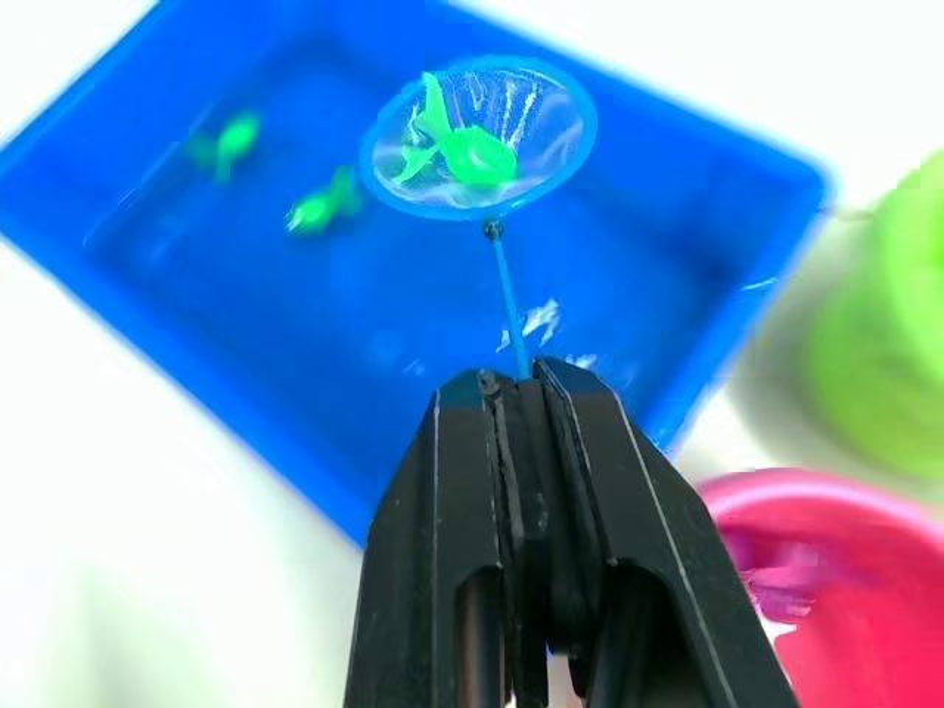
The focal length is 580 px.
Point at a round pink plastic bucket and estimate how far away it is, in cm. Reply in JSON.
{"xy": [866, 648], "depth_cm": 19.2}
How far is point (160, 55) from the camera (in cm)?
28.1
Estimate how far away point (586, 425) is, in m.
0.068
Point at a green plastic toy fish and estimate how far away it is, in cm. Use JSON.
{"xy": [480, 161], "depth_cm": 19.6}
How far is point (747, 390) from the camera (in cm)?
24.1
